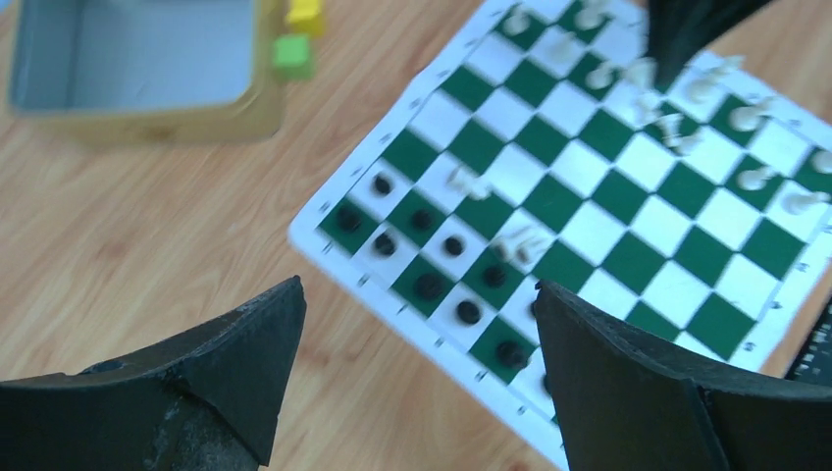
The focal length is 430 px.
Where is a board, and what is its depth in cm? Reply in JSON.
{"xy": [683, 250], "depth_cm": 31.5}
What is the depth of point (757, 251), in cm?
31.4
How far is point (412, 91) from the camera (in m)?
0.350
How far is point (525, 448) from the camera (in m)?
0.294
